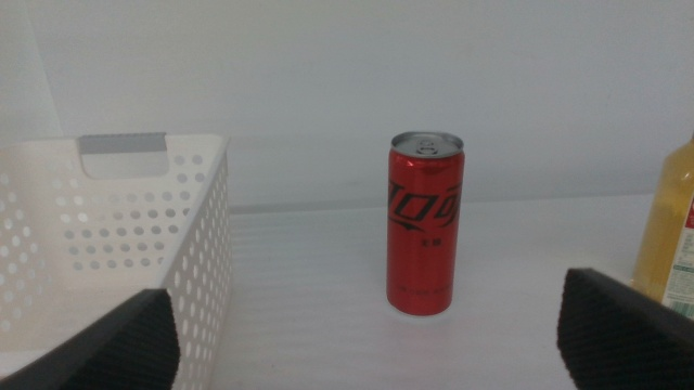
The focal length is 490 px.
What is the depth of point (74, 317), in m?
0.402
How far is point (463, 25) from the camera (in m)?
0.544
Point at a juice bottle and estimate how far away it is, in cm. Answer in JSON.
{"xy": [671, 234], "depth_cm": 36.8}
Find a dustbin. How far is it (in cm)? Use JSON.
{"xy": [108, 249], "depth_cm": 42.7}
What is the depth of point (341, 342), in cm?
39.0
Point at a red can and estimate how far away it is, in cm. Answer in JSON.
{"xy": [426, 221], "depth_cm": 35.4}
